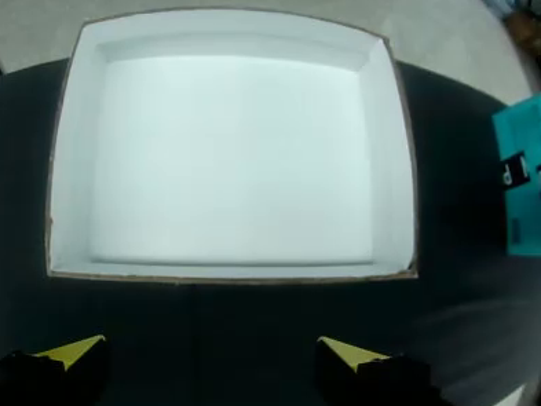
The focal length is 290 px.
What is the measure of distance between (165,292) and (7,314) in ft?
0.859

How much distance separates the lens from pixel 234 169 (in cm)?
35.5

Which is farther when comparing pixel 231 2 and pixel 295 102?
pixel 231 2

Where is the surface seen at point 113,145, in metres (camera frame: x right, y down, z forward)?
(-0.197, -0.079, 0.329)

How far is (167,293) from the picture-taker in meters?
0.324

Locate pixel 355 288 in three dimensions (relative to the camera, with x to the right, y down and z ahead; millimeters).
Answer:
(119, 111, 370)

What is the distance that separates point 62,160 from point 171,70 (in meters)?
0.196

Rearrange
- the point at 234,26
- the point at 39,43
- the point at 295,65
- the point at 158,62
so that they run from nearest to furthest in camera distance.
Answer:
the point at 234,26
the point at 158,62
the point at 295,65
the point at 39,43

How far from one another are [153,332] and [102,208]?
17.0cm

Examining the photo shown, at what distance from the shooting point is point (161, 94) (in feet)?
1.143

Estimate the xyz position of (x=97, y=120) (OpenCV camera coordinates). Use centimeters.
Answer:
(-22.3, -11.7, 32.6)

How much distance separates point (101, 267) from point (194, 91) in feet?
0.820

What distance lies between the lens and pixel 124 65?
343mm

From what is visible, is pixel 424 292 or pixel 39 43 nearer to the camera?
pixel 424 292

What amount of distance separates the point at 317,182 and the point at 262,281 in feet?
0.566

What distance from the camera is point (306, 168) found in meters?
0.373

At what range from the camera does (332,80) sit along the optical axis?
397 mm

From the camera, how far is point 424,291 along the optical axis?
0.393 metres

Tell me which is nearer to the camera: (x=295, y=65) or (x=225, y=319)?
(x=225, y=319)

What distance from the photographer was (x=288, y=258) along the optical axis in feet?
1.164

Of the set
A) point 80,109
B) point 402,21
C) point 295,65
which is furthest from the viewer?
point 402,21

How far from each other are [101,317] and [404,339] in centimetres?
43.7

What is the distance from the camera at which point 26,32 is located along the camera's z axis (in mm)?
1046
